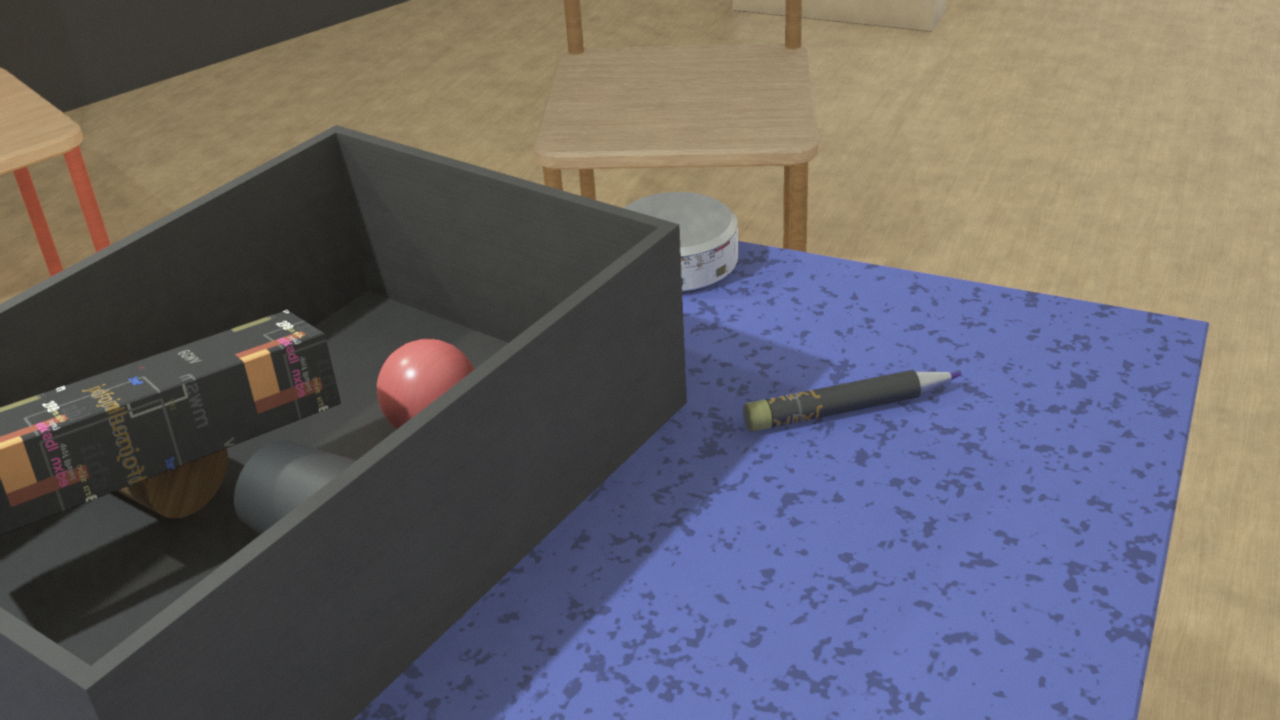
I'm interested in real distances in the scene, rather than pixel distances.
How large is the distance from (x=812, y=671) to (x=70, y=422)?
36.3cm

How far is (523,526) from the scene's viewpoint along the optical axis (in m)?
0.680

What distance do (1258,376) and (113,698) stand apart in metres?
2.149

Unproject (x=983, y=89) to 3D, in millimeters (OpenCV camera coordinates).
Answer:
(828, -652, 3234)

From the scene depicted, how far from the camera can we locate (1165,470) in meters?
0.718

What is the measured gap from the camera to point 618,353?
0.708 meters

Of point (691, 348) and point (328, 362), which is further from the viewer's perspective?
point (691, 348)

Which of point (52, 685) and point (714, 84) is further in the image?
point (714, 84)

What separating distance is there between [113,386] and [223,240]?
156 millimetres

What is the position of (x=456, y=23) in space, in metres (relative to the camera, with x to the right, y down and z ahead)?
(-0.517, -0.948, 3.780)

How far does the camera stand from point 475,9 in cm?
386.3

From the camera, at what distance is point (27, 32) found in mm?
3274

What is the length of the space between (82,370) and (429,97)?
272.6 centimetres

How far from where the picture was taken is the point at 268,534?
0.534 meters

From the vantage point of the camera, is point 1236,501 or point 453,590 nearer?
point 453,590

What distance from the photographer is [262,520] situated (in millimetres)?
658

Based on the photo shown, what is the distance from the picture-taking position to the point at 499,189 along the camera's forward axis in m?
0.778
